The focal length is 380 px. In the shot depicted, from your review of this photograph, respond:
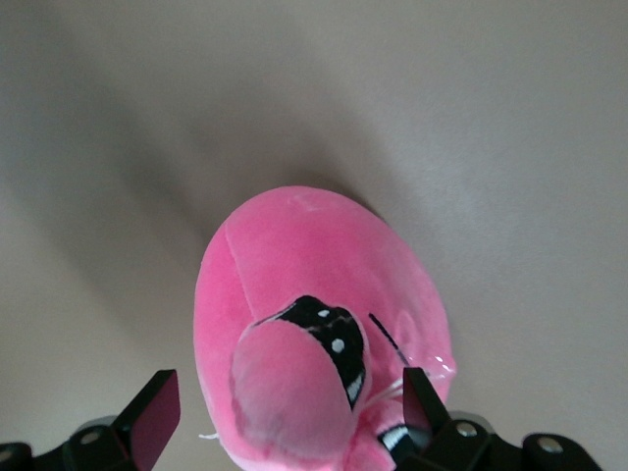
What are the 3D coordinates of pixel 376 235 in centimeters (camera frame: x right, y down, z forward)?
(3.9, -0.1, 25.1)

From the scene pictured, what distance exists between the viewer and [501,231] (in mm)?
271

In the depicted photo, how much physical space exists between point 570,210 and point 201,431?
0.35 metres

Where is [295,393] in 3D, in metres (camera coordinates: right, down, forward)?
(-0.009, 0.072, 0.174)

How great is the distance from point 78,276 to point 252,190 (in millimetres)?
180

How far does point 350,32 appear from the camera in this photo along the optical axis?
0.852ft

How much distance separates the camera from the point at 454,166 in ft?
0.88

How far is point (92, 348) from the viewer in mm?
347

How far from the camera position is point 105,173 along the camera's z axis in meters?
0.31

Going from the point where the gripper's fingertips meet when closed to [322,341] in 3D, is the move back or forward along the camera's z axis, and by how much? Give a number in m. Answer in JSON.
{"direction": "forward", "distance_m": 0.029}

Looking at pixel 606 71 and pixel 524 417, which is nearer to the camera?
pixel 606 71

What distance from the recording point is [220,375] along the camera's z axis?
212 mm

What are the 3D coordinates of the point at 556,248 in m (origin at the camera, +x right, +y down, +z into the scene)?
(0.171, 0.008, 0.268)

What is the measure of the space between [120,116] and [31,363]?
255 mm

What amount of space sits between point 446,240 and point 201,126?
0.20 metres

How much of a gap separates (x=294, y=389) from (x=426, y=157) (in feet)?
0.59

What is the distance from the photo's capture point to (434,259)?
0.926 ft

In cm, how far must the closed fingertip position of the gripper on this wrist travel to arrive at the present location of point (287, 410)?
2.0

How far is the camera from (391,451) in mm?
188

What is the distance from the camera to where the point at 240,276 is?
21.7cm

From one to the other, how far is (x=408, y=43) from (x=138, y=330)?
31.7 cm

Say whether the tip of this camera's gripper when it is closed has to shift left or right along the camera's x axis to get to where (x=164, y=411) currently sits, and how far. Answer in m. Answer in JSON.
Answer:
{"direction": "left", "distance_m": 0.044}

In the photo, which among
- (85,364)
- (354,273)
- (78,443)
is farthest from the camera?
(85,364)

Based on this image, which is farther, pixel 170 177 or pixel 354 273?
pixel 170 177

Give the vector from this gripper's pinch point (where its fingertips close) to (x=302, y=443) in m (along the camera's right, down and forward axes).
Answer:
(0.005, 0.032, 0.003)

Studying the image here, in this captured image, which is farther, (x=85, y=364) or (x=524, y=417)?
(x=85, y=364)

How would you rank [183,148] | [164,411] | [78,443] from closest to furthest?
1. [78,443]
2. [164,411]
3. [183,148]
